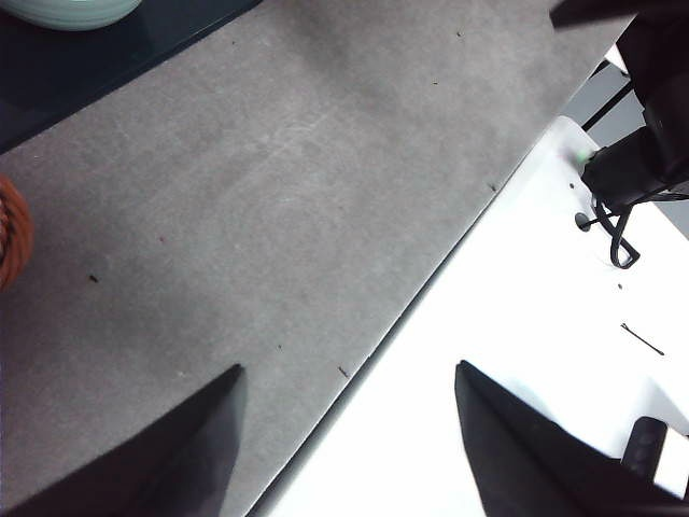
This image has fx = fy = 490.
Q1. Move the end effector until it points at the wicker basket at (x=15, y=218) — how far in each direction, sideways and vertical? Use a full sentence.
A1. The horizontal and vertical correction to target the wicker basket at (x=15, y=218) is 0.147m left and 0.013m up.

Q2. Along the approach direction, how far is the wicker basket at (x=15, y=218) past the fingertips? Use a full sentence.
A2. The gripper's remaining advance to be level with the wicker basket at (x=15, y=218) is 0.101m.

